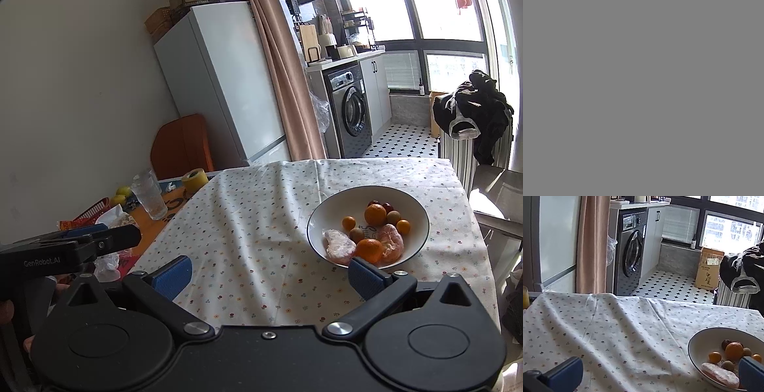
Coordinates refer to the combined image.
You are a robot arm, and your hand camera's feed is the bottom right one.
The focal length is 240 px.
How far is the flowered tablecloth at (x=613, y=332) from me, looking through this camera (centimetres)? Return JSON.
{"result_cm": 54.8}
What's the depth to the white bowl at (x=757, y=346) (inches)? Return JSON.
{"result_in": 19.5}
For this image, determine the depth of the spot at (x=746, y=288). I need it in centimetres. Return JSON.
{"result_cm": 133.4}
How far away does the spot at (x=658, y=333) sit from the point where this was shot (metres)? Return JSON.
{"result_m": 0.559}
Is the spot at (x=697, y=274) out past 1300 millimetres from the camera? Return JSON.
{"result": true}
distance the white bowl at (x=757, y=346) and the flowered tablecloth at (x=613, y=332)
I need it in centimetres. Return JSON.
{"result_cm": 33.9}
